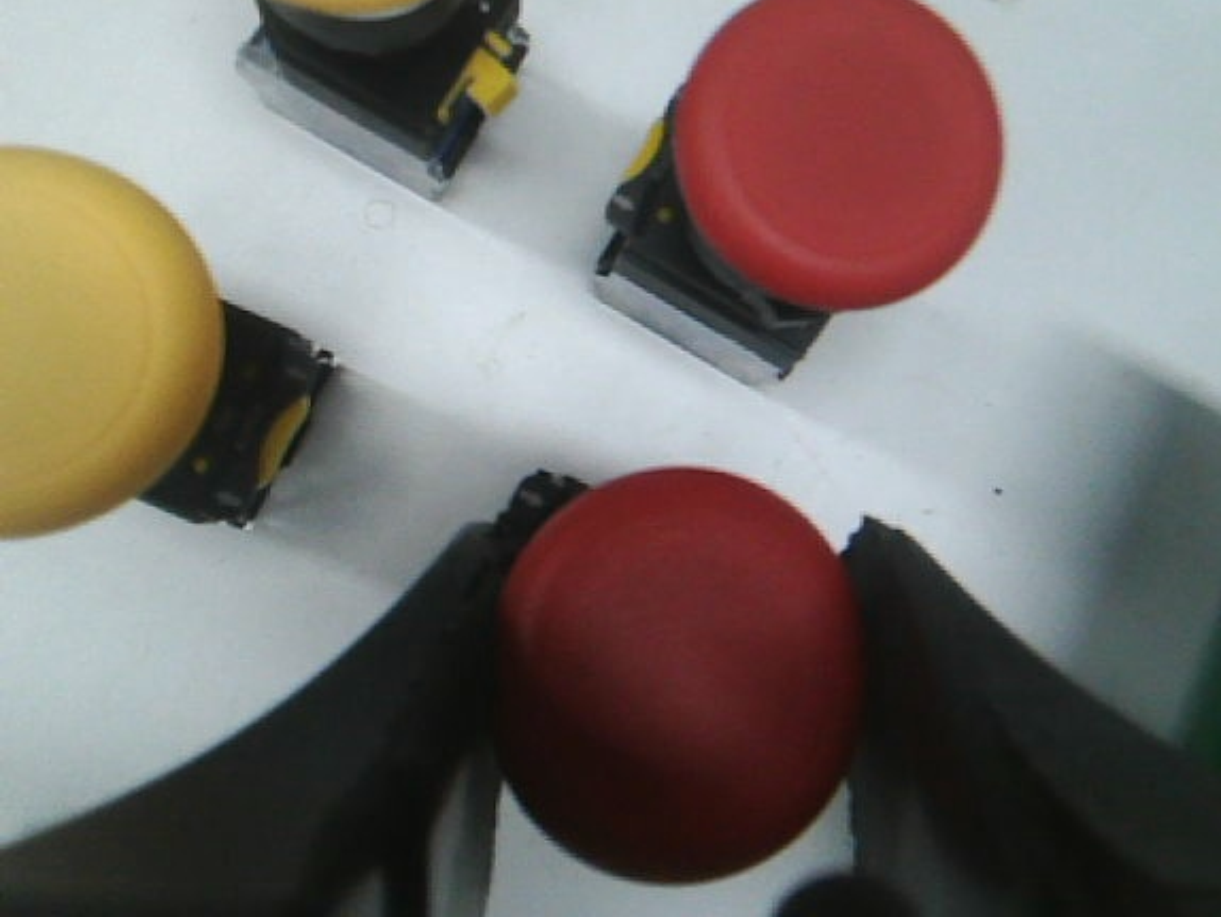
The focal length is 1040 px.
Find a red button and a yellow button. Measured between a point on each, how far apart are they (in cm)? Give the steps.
Red button: pixel (839, 130), depth ≈ 11.7 cm
Yellow button: pixel (111, 311), depth ≈ 10.1 cm
Difference across the image ≈ 7.5 cm
Depth difference = 11.7 - 10.1 = 1.6 cm
Distance = √(difference across the image² + depth difference²) = √(7.5² + 1.6²) = 7.7 cm
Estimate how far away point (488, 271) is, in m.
0.184
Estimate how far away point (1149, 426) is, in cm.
20.3
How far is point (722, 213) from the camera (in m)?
0.116
